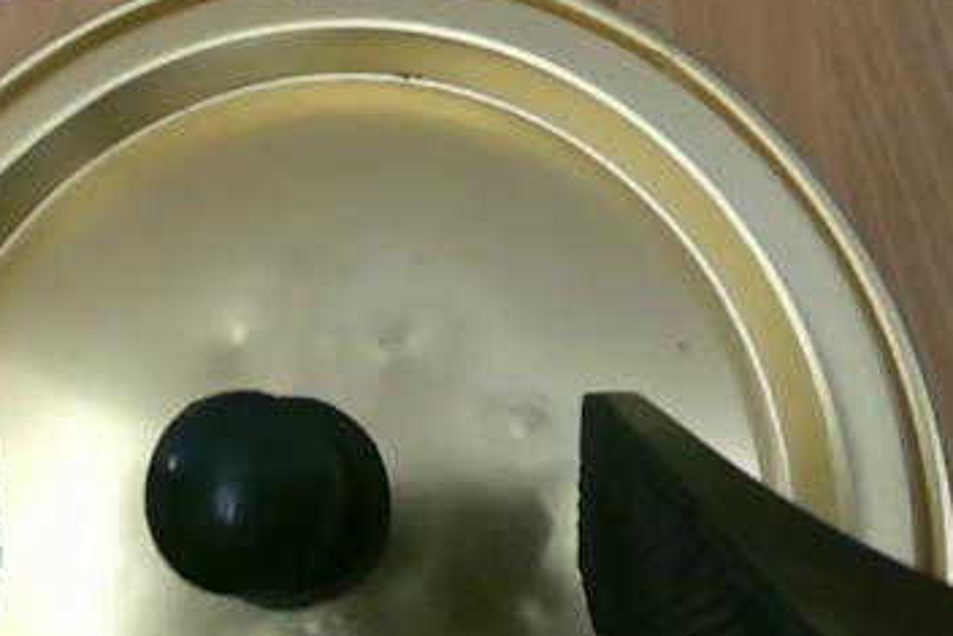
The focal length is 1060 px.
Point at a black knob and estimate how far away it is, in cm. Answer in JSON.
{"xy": [266, 493], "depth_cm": 11.9}
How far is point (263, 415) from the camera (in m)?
0.124
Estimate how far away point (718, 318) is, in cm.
14.9
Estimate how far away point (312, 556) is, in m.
0.123
